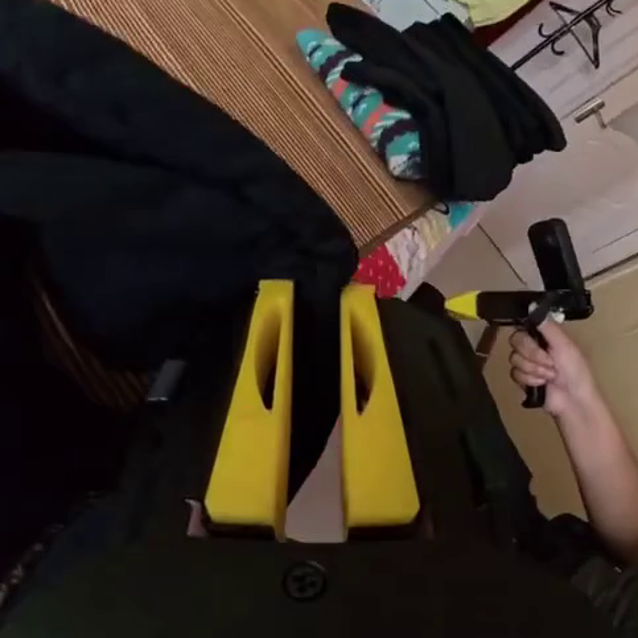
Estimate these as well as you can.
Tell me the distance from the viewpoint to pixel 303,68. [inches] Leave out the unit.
22.5
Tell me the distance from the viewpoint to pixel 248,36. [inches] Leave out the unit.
20.6
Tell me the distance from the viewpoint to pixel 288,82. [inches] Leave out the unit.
20.8
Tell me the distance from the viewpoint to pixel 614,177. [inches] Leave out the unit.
67.4
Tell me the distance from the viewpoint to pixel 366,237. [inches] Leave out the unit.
18.8
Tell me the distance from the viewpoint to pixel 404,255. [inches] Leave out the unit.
19.5
